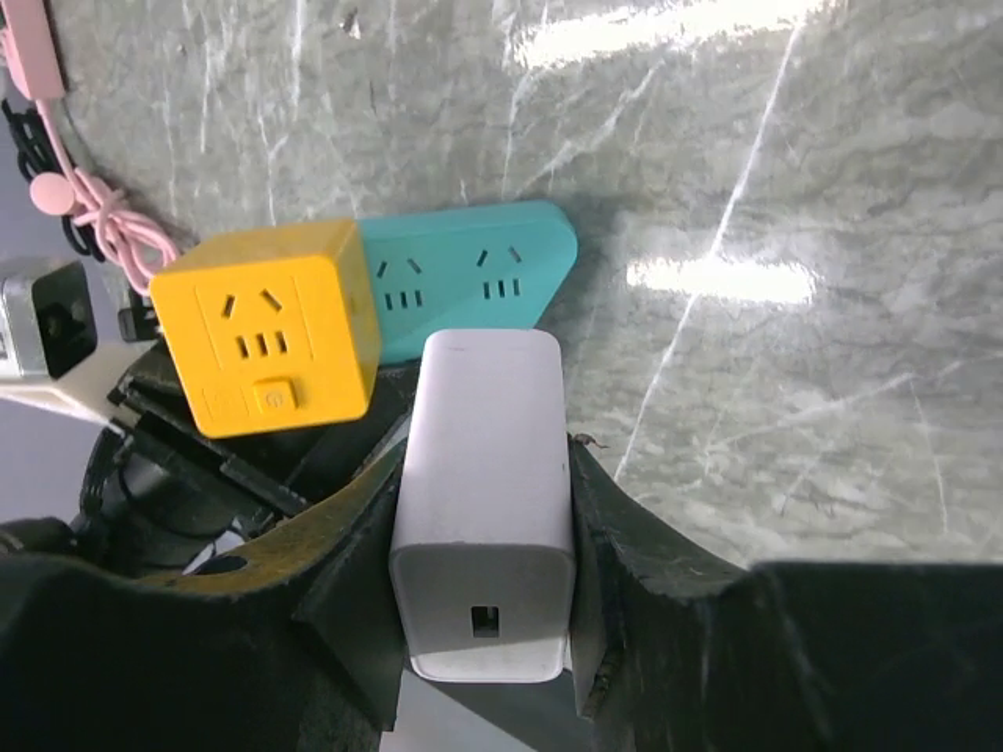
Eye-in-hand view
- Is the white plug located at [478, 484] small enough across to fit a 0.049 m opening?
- yes
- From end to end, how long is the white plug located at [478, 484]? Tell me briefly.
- Looks like 0.074 m.
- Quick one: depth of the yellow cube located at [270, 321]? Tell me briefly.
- 0.196 m or so.
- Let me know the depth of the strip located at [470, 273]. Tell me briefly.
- Roughly 0.264 m from the viewpoint.
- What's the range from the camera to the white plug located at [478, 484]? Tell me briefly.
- Depth: 0.106 m.
